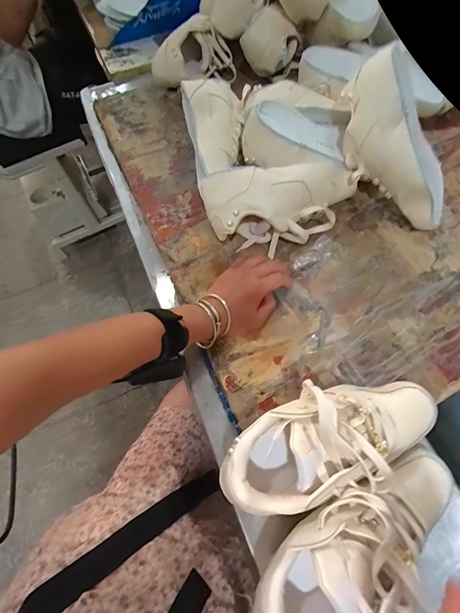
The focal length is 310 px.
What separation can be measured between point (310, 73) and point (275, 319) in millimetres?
447

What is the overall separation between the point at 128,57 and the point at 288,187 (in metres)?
0.67

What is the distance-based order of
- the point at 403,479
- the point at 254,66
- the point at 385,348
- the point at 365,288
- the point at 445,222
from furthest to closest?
the point at 254,66
the point at 445,222
the point at 365,288
the point at 385,348
the point at 403,479

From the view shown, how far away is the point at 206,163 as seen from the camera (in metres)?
0.49

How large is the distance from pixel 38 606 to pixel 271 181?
0.52 metres

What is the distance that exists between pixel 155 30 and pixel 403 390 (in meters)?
0.97

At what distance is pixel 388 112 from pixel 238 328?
0.35 meters

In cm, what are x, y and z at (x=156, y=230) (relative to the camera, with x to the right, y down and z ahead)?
(-12.4, -12.8, 51.9)

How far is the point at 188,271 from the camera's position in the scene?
47.5 centimetres

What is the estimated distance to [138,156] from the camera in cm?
61.3

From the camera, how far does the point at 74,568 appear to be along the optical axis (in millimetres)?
333

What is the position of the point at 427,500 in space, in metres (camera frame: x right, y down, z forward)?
(0.193, 0.190, 0.301)

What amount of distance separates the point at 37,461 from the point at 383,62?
139.3cm

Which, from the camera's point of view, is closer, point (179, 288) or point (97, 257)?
point (179, 288)

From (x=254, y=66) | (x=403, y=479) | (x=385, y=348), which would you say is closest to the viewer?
(x=403, y=479)

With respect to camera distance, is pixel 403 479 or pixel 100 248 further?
pixel 100 248

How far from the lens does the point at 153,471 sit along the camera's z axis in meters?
0.46

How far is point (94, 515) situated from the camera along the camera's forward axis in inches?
15.54

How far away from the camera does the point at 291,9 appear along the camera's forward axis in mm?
573

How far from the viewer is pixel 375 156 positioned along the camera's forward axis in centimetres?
44.1

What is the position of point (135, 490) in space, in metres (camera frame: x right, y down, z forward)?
(-0.132, 0.258, 0.431)

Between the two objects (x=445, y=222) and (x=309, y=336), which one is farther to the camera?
(x=445, y=222)

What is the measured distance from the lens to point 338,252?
0.48 metres
